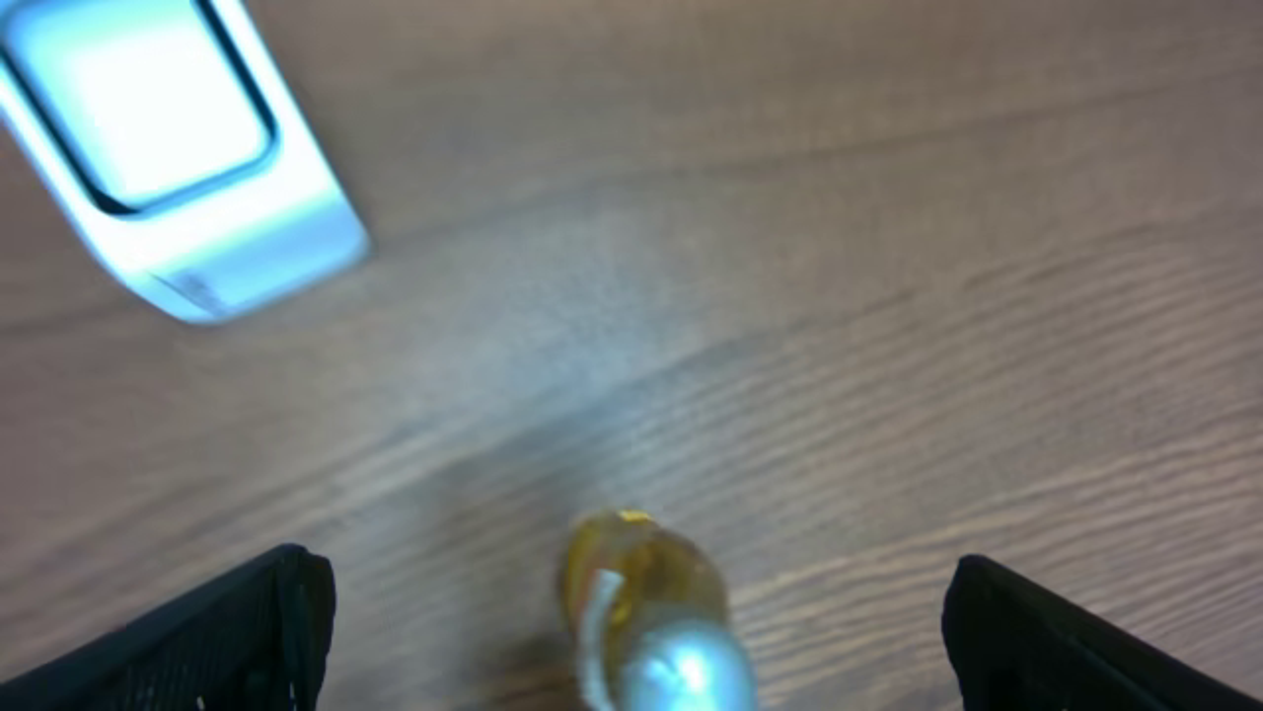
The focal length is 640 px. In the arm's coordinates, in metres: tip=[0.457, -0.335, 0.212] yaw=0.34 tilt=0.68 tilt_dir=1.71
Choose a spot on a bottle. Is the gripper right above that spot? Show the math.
Bottle: pixel (660, 660)
Spot straight below the gripper: (557, 520)
Error right in the image ≈ 0.015 m
Error up in the image ≈ -0.022 m
Image right, in the arm's axes = (cos(yaw), sin(yaw)) = (cos(0.34), sin(0.34)) = (0.943, 0.333)
Image up, in the arm's axes = (-sin(yaw), cos(yaw)) = (-0.333, 0.943)
Move = error right · image right + error up · image up = 0.015 · (0.943, 0.333) + (-0.022) · (-0.333, 0.943) = (0.021, -0.016) m
New position = tip + move = (0.457, -0.335) + (0.021, -0.016) = (0.478, -0.351) m
Distance to move = √(0.021² + (-0.016)²) = 0.026 m
Lined up (within 0.02 m)? 0.026 ≥ 0.02, so no
